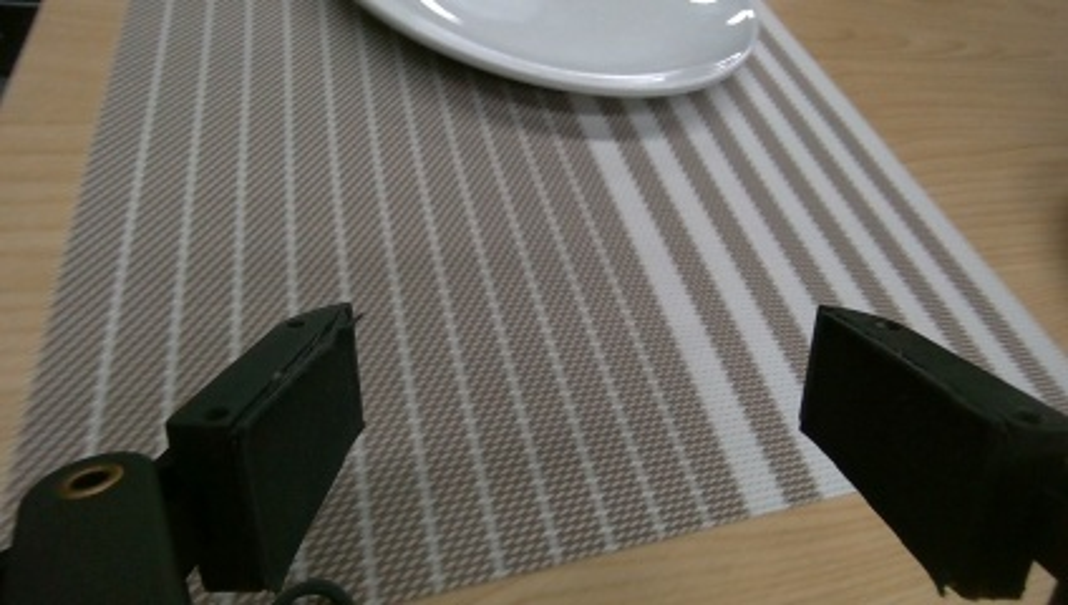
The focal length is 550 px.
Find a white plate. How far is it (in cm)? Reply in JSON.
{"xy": [595, 46], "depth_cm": 23.9}
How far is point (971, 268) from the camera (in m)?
0.210
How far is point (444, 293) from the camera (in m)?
0.149
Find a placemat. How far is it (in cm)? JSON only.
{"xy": [588, 250], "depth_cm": 17.0}
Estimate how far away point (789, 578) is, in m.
0.126
